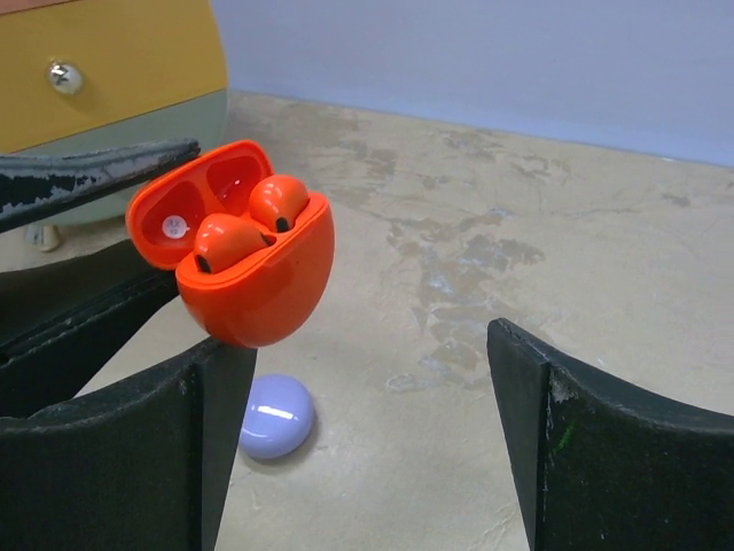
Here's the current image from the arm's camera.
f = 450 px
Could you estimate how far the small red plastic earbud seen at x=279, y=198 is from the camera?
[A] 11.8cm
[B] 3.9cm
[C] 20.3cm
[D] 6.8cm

[A]

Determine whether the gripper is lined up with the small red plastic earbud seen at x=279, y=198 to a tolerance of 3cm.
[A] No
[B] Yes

[A]

